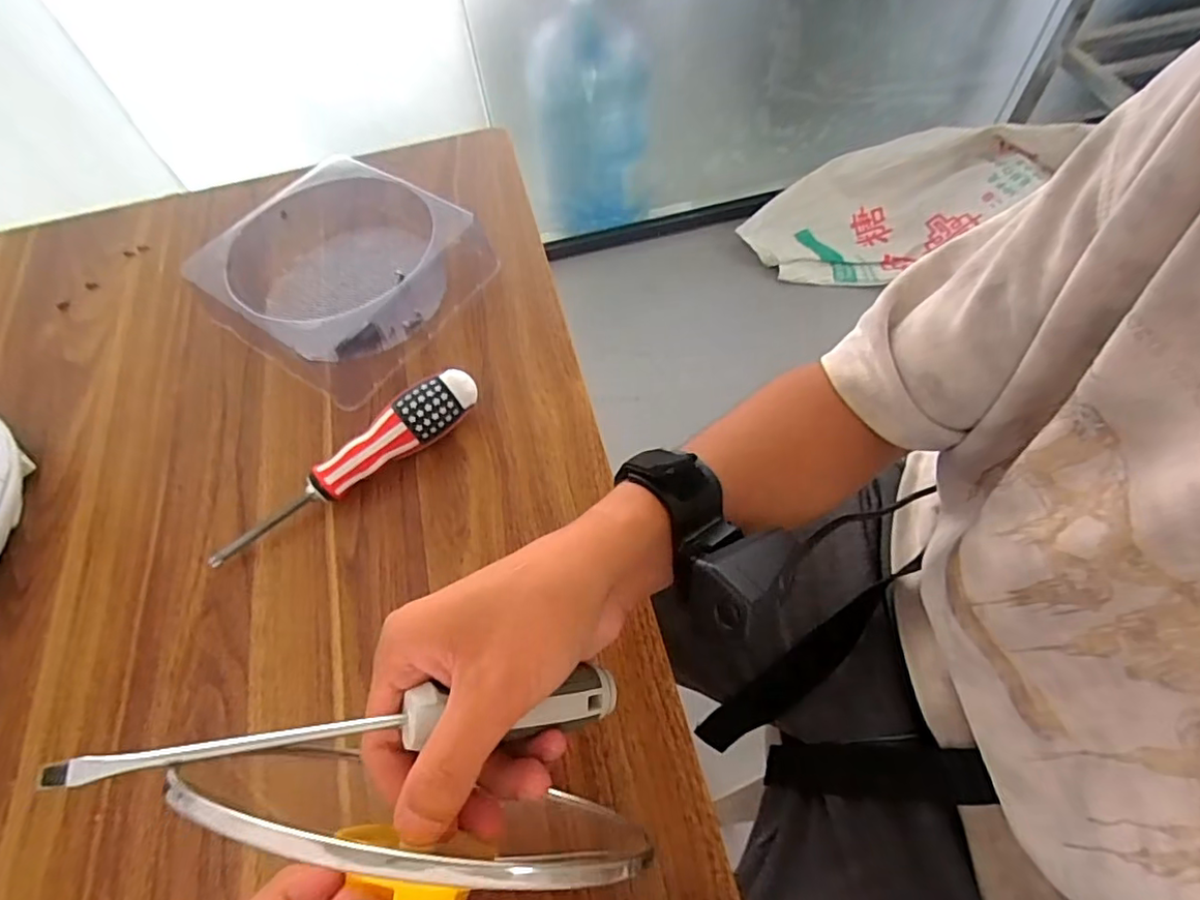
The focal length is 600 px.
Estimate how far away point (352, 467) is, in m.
0.357
